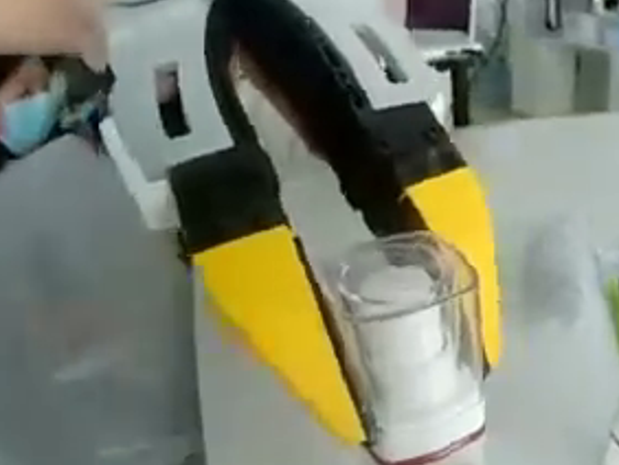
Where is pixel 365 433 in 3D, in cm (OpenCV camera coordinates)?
(1.1, 4.2, 9.1)

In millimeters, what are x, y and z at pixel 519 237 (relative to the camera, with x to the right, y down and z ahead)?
(169, 1, 354)

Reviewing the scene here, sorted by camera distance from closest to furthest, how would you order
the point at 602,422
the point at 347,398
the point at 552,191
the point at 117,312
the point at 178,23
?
1. the point at 347,398
2. the point at 178,23
3. the point at 602,422
4. the point at 117,312
5. the point at 552,191

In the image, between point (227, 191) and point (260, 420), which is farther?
point (260, 420)

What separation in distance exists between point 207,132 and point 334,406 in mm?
67

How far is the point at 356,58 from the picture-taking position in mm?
123

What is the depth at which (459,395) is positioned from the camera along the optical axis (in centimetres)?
8.6

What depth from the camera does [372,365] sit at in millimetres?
86

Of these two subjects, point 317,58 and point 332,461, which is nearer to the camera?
point 317,58

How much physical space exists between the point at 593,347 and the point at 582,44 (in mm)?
3510

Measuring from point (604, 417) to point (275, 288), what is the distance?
0.184 metres

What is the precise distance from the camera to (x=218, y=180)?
0.100 meters

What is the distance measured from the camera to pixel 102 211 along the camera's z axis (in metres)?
0.369

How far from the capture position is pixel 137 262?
383mm

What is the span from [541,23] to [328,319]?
4454mm

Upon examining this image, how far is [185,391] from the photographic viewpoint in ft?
0.896

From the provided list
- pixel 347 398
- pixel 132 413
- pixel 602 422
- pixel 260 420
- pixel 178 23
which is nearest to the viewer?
pixel 347 398

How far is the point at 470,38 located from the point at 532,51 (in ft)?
10.580

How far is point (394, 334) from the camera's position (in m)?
0.082

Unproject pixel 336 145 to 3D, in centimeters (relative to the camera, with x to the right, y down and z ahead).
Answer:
(0.7, -2.4, 12.8)

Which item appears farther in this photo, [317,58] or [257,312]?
[317,58]

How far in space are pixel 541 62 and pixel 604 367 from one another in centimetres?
364.4

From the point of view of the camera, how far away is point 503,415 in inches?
7.73
